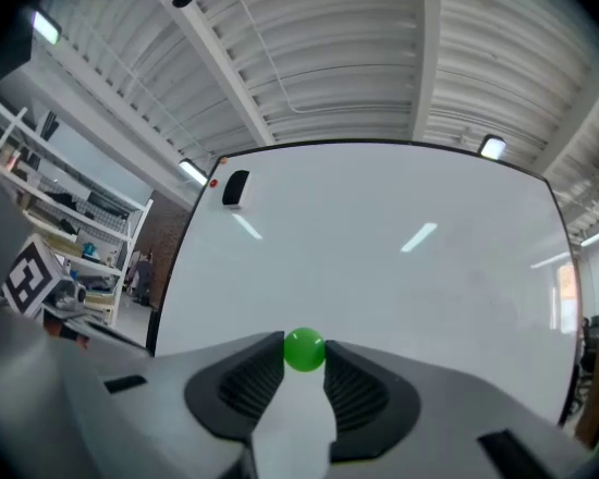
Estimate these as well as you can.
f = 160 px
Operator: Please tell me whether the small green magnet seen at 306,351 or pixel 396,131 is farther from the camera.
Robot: pixel 396,131
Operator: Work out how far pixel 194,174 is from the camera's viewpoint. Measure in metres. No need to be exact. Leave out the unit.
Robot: 1.9
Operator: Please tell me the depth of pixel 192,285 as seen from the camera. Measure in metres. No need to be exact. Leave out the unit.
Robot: 0.4
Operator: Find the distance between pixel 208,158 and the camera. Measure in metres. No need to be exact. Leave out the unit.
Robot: 2.2
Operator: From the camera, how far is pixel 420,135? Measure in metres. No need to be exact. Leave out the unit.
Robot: 1.2
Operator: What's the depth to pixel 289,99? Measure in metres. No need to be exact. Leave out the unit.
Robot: 1.4
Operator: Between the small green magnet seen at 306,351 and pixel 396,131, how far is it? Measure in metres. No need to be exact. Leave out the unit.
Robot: 2.0
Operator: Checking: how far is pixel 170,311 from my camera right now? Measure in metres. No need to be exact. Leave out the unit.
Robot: 0.4
